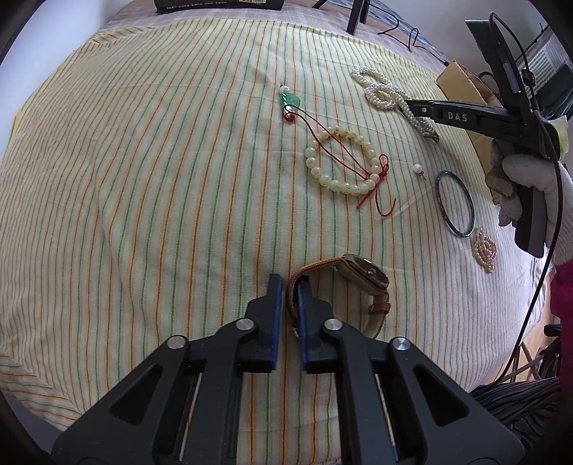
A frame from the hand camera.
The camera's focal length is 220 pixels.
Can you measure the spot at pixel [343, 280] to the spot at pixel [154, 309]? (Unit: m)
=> 0.111
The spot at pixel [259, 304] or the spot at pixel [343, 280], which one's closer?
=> spot at pixel [259, 304]
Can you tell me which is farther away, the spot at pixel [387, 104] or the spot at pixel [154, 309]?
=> spot at pixel [387, 104]
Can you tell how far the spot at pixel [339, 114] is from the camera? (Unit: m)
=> 0.168
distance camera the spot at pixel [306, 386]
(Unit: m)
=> 0.103
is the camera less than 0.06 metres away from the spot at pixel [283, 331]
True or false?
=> False.
